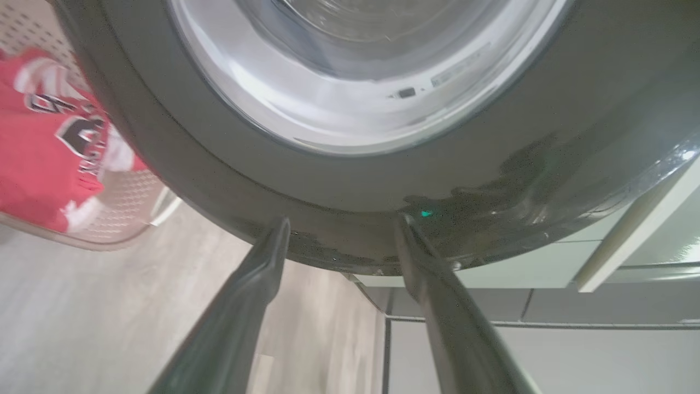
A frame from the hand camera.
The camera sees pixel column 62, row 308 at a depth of 36.5 cm.
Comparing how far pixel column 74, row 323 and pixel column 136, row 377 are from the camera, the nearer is pixel column 74, row 323.
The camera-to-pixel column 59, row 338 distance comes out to 35.6 cm.
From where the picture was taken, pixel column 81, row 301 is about 38.6 cm away.
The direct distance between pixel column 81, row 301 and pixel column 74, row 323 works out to 3.3 cm.
